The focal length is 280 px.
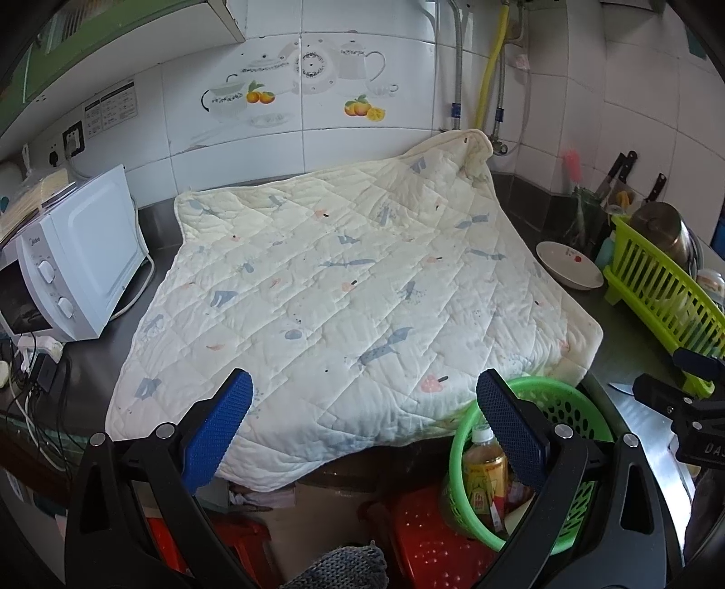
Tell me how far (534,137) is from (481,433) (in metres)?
0.796

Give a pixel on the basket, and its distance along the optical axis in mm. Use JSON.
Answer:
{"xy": [458, 453], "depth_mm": 274}

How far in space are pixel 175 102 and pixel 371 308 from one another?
62.5 centimetres

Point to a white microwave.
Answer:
(73, 263)

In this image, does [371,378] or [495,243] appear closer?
[371,378]

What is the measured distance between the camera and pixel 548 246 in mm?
560

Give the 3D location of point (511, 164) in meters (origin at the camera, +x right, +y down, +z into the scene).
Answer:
(0.460, -0.402, 0.725)

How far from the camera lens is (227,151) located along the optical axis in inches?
20.73

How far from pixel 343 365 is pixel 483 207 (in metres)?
0.506

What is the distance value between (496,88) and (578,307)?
0.596 meters

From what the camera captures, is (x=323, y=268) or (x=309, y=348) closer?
(x=309, y=348)

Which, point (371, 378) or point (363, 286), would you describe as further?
point (363, 286)

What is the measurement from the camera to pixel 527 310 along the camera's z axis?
0.407 meters

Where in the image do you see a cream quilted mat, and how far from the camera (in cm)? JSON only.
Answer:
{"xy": [345, 290], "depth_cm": 44.4}

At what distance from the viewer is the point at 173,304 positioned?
40.2cm

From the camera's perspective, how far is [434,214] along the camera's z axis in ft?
2.007

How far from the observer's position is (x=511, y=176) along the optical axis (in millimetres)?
732

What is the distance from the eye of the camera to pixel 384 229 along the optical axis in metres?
0.608

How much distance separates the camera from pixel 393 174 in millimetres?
620

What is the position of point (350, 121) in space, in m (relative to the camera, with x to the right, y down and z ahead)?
(-0.033, -0.401, 0.565)
